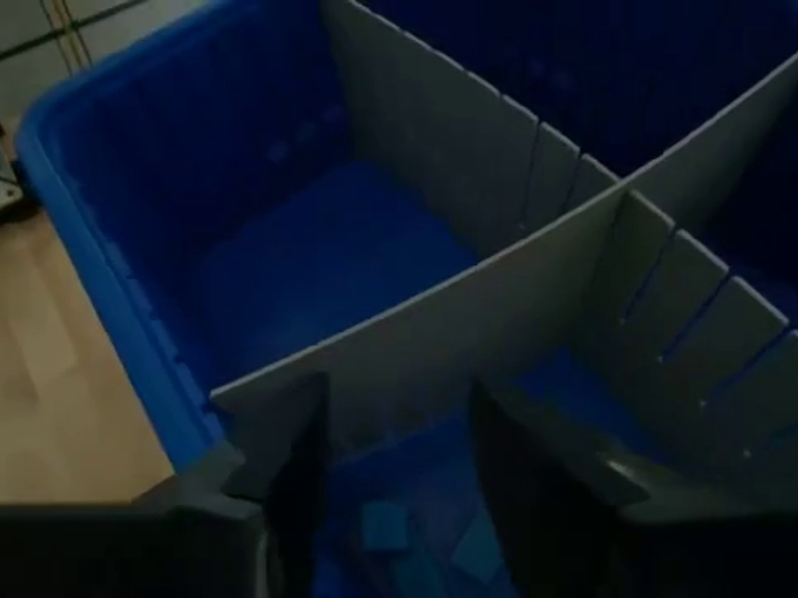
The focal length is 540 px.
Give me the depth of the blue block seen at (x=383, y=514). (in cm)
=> 37.4 cm
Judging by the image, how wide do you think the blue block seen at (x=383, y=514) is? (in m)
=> 0.030 m
